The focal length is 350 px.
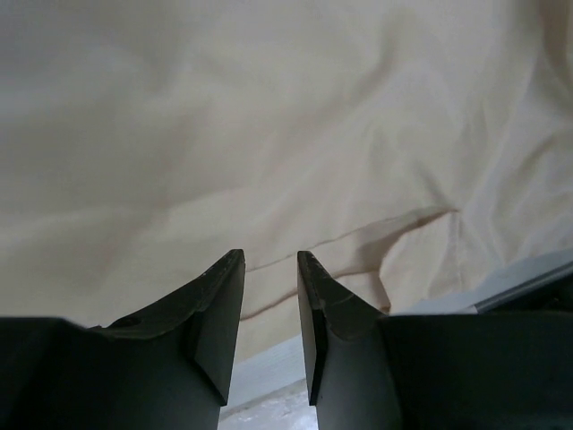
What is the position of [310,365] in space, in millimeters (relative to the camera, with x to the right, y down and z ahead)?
(7, 45, 108)

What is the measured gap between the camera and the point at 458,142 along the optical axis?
25.0 centimetres

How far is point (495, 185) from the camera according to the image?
282 millimetres

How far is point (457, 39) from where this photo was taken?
21.6cm

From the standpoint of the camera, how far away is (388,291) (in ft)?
0.904

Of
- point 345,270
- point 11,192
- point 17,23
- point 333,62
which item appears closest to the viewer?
point 17,23

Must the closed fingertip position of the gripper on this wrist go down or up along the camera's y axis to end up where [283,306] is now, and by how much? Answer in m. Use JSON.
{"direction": "down", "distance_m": 0.046}

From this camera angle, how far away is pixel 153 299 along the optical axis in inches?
8.38

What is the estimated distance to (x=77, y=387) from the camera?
0.038 meters

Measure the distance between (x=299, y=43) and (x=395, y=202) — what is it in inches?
4.92

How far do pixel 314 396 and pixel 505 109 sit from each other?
25.2 cm

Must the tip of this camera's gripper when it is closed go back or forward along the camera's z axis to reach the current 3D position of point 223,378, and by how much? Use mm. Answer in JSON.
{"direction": "back", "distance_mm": 42}

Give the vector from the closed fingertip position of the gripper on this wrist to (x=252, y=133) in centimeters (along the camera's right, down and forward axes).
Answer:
(-1.5, -6.4, 4.4)

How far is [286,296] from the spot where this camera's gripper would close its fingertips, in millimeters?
107

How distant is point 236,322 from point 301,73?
0.133 meters

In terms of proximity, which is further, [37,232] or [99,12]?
[37,232]

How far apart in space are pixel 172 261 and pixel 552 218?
13.46 inches

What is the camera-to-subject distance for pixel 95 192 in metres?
0.177

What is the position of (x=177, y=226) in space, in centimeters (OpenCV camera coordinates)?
(-6.3, 0.4, 20.0)

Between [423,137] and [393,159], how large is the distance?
26 mm

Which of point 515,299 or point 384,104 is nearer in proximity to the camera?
point 384,104

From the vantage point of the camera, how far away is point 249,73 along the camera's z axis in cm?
18.0

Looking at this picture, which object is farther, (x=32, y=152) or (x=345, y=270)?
(x=345, y=270)

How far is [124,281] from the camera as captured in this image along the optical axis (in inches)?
7.95

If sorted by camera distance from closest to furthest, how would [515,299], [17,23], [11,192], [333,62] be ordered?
[17,23] < [11,192] < [333,62] < [515,299]

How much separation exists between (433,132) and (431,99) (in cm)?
2.2

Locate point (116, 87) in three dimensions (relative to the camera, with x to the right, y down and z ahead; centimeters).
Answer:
(-8.0, -6.2, 16.1)
